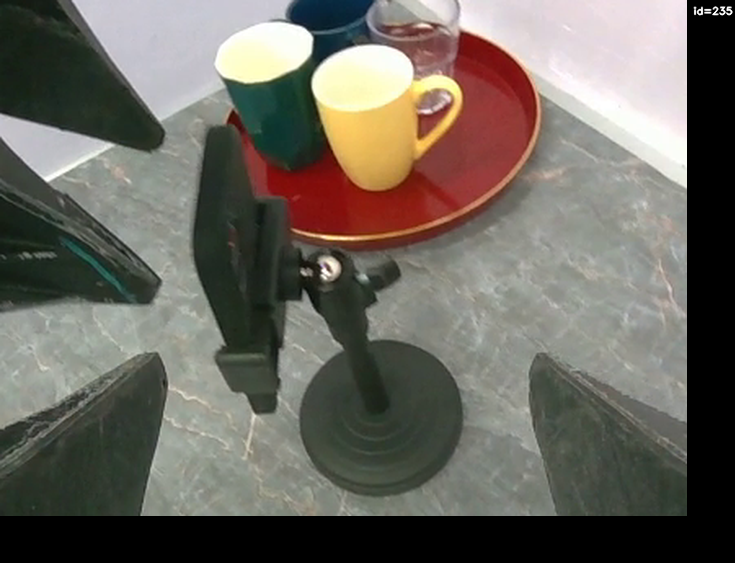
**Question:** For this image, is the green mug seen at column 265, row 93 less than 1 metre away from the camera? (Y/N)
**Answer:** Y

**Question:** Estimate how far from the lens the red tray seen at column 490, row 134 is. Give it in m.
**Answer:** Roughly 0.594 metres from the viewpoint.

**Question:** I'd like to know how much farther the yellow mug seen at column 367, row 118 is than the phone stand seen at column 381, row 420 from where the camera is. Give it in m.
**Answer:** Approximately 0.073 metres.

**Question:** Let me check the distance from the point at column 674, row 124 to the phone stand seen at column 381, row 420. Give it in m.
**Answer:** Close to 0.361 metres.

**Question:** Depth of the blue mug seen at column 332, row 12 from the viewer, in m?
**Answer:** Somewhere near 0.642 metres.

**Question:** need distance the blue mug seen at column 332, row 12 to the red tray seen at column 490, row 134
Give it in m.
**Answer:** Best guess: 0.202 metres.

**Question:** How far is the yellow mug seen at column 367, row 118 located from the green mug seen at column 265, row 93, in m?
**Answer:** 0.092 metres or so.

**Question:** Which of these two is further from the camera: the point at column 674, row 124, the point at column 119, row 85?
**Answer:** The point at column 674, row 124 is deeper.

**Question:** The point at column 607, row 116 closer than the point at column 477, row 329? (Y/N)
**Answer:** N

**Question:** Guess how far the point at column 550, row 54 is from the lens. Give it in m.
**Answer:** Looks like 0.633 metres.

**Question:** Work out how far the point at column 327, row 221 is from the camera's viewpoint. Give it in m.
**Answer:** I'd estimate 0.562 metres.

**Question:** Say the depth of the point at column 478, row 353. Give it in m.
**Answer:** Looks like 0.460 metres.

